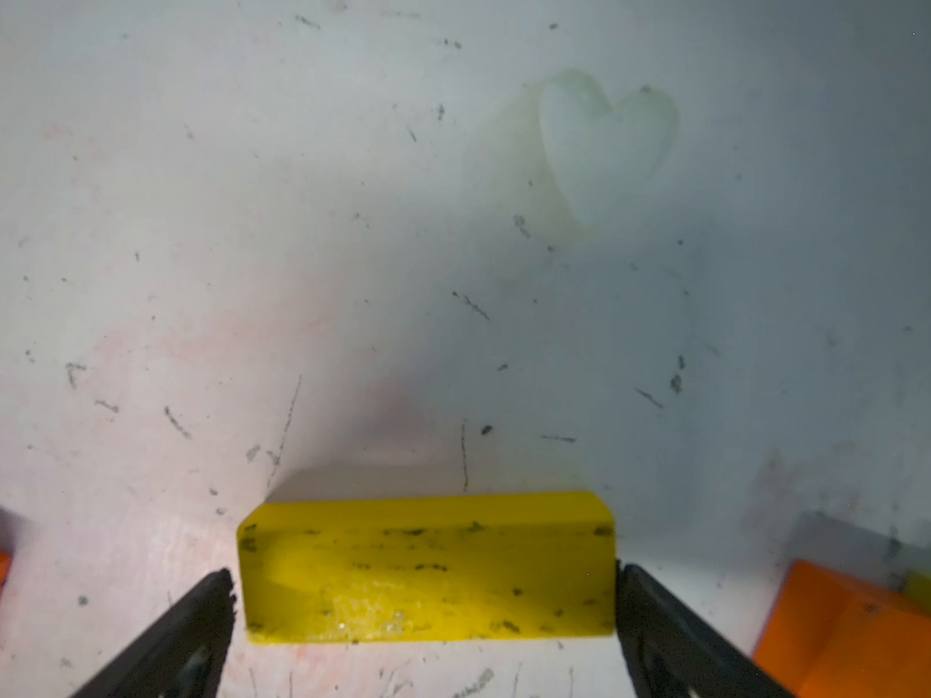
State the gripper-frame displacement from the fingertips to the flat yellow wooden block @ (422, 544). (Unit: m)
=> 0.002 m to the right, 0.014 m up and 0.000 m back, relative to the hand.
